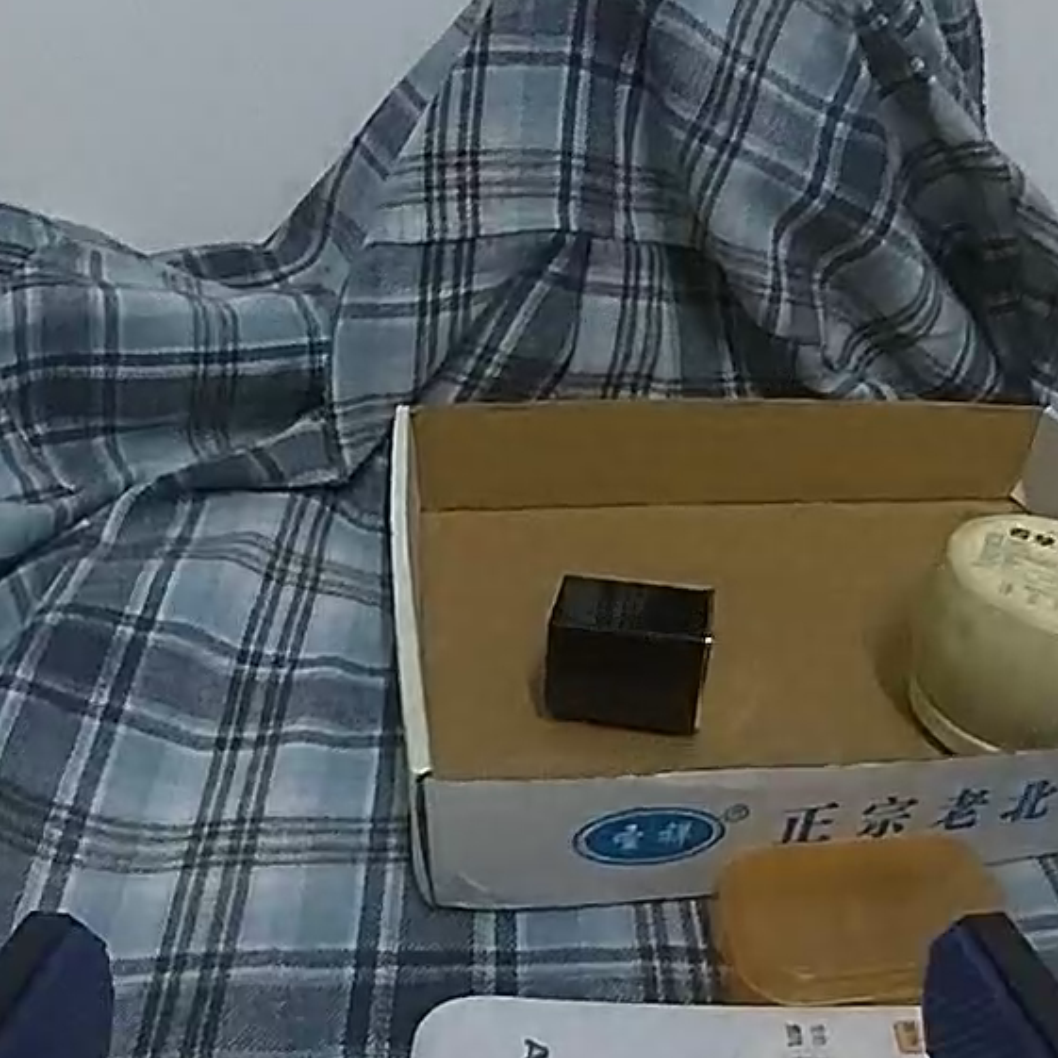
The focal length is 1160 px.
The small black cube is roughly 1.6 in across.
